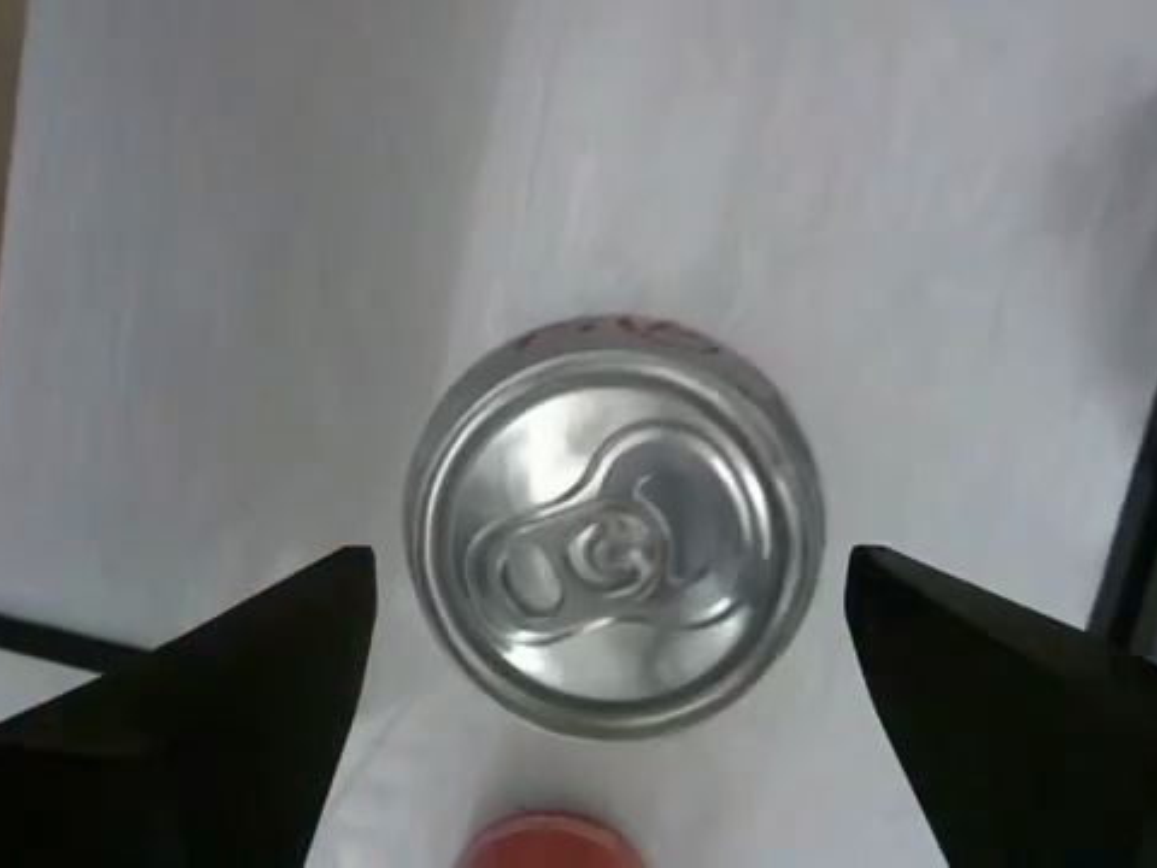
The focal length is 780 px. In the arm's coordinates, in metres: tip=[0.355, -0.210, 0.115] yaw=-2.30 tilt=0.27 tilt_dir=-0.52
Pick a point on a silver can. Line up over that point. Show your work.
Silver can: pixel (618, 514)
Going straight down, the gripper lands at: (593, 483)
Error right in the image: about 0.006 m
Error up in the image: about -0.008 m
Image right, in the arm's axes = (cos(yaw), sin(yaw)) = (cos(-2.30), sin(-2.30)) = (-0.666, -0.746)
Image up, in the arm's axes = (-sin(yaw), cos(yaw)) = (0.746, -0.666)
Move = error right * image right + error up * image up = 0.006 * (-0.666, -0.746) + (-0.008) * (0.746, -0.666) = (-0.010, 0.001) m
Goal = tip + move = (0.355, -0.210) + (-0.010, 0.001) = (0.345, -0.209) m
Length of the move = sqrt((-0.010)^2 + 0.001^2) = 0.010 m
Already lined up (within 0.02 m)? 0.010 < 0.02, so yes
